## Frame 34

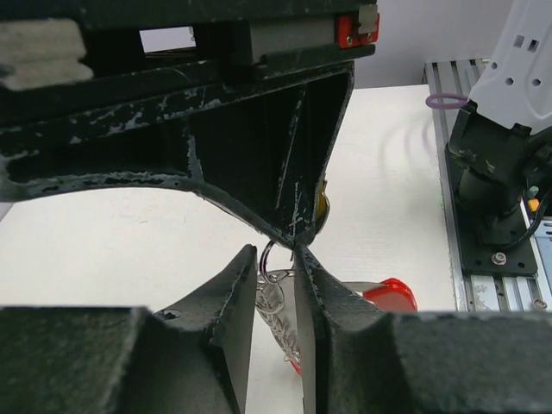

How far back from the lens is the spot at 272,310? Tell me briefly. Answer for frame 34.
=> About 8.0 inches.
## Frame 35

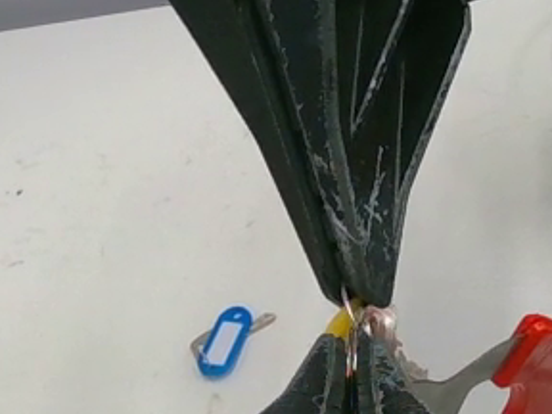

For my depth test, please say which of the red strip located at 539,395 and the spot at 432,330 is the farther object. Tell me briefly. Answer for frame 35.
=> That's the spot at 432,330.
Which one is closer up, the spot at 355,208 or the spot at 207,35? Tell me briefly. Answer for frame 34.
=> I'd say the spot at 207,35.
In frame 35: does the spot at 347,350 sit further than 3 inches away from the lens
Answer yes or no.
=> Yes.
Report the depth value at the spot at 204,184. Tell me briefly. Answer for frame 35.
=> 21.4 inches.
